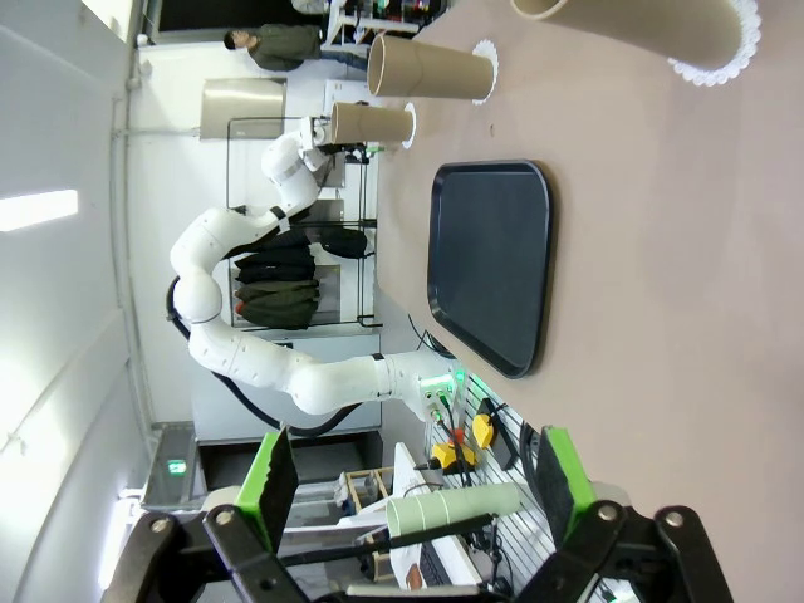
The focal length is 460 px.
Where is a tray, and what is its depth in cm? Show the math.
Pixel: (493, 206)
Edge pixels: (484, 358), (494, 162)
Apparent span = √((494 − 484)² + (358 − 162)²) = 196 px
Physical span ≈ 26.4 cm
Depth = focal length × physical span / apparent span = 460 × 26.4 / 196 = 62.0 cm
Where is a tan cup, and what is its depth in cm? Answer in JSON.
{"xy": [406, 68], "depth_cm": 50.4}
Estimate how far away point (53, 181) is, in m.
2.213
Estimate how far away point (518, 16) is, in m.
0.475
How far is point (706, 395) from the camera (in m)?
0.287
